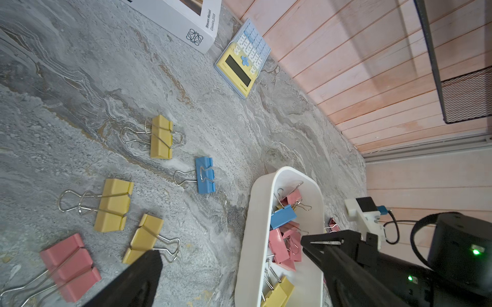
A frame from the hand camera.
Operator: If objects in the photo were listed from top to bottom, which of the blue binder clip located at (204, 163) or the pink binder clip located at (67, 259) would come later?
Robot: the pink binder clip
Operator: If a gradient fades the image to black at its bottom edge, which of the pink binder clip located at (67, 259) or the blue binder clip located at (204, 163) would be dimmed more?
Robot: the pink binder clip
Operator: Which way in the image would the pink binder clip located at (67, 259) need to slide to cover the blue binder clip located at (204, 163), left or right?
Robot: right
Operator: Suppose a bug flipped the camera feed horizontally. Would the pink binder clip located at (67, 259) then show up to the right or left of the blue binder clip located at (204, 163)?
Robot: right
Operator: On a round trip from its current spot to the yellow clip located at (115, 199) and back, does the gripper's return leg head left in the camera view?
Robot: no
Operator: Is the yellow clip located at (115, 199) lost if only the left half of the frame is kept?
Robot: no
